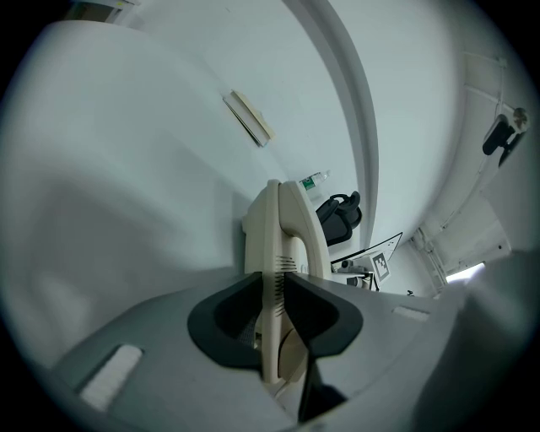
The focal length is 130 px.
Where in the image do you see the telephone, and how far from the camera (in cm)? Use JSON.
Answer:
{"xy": [283, 245], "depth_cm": 11.5}

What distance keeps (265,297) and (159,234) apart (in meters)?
0.100

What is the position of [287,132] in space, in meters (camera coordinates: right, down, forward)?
(0.102, -0.575, 0.813)

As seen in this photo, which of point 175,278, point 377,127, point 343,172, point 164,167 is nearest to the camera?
point 175,278

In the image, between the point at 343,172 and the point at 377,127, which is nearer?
the point at 377,127

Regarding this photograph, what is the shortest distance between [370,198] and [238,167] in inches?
64.03

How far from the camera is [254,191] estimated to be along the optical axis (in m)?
0.273

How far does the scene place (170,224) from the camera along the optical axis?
0.293 feet

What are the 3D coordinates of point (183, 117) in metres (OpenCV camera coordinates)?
(-0.131, -0.141, 0.138)

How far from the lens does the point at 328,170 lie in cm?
64.8

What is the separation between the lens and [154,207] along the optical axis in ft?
0.263

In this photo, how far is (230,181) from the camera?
203 millimetres

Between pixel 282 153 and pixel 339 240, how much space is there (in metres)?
0.830

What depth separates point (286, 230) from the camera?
0.115 meters

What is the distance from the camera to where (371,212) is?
141.1cm

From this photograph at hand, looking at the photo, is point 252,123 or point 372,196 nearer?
point 252,123

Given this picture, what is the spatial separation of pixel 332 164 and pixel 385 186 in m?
0.650

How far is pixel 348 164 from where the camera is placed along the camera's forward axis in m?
1.022
